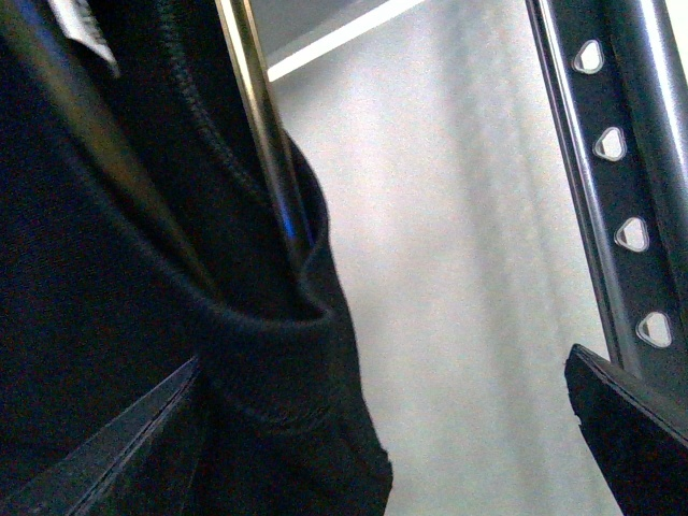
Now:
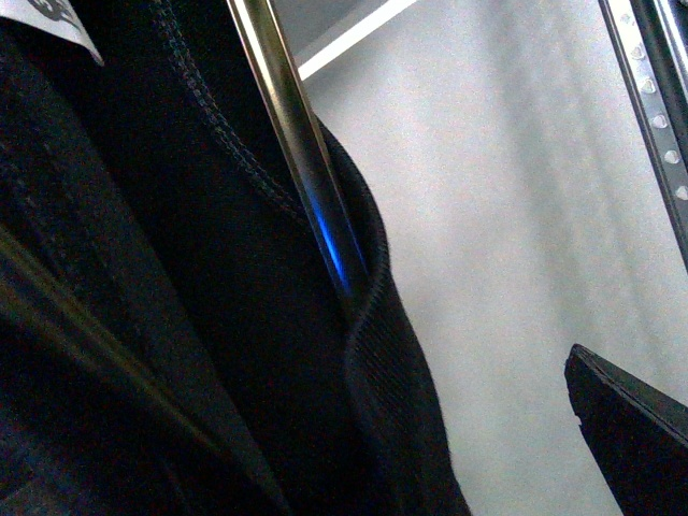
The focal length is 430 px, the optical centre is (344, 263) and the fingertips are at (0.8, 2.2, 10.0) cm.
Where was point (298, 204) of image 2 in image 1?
[264, 191]
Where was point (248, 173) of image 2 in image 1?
[225, 164]
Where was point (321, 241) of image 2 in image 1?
[279, 216]
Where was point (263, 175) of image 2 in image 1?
[237, 167]
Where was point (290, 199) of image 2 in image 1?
[257, 187]
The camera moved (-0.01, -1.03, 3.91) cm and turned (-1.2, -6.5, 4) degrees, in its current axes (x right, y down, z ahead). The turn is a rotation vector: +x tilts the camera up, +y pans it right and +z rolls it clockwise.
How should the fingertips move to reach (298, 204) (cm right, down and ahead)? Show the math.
Match in image 1: (264, 191)
Lens distortion: small, but there's too little parallax to triangulate reliably
Depth ~ 9.5 cm
Right of the camera = (x - centre x) * depth / focal length = (298 - 344) * 9.5 / 430 = -1.0 cm
Down from the camera = (y - centre y) * depth / focal length = (204 - 263) * 9.5 / 430 = -1.3 cm
From the fingertips = (right, down, depth) - fingertips = (-1.0, -1.3, 9.5) - (0.8, 2.2, 10.0) = (-1.8, -3.5, -0.5) cm
Between the fingers? no
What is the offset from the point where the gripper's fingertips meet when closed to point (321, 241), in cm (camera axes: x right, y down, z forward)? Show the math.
Match in image 1: (279, 216)
Lens distortion: small
Without the rotation = (279, 216) rotated by (1.2, 6.5, -4) degrees = (325, 210)
Disparity in y = 210 - 241 = -31 px
Pixels from centre = 210 - 263 = -53 px
Depth = (focal length * move down - pixels from centre * move ahead) / disparity = (430 * (-1.03) - (-53) * 3.91) / (-31) = (-442.9 - (-207.23)) / (-31) = -235.67 / (-31) = 7.6 cm
Right of the camera = (x - centre x) * depth / focal length = (321 - 344) * 7.6 / 430 = -0.4 cm
Down from the camera = (y - centre y) * depth / focal length = (241 - 263) * 7.6 / 430 = -0.4 cm
From the fingertips = (right, down, depth) - fingertips = (-0.4, -0.4, 7.6) - (0.8, 2.2, 10.0) = (-1.2, -2.6, -2.4) cm
Between the fingers? no
